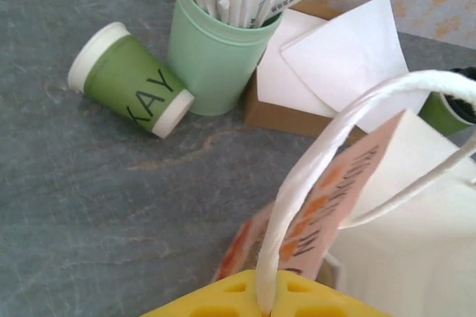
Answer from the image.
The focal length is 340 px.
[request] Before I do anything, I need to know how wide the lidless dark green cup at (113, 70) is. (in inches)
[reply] About 2.8 in, judging by the image.
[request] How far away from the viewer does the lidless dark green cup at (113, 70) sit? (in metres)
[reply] It's about 0.341 m away.
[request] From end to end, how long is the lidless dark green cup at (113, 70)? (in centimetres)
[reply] close to 11.4 cm
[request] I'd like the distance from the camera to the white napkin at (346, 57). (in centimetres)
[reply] 51.5 cm, roughly.
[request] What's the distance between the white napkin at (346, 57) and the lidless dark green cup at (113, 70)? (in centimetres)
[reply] roughly 33.4 cm
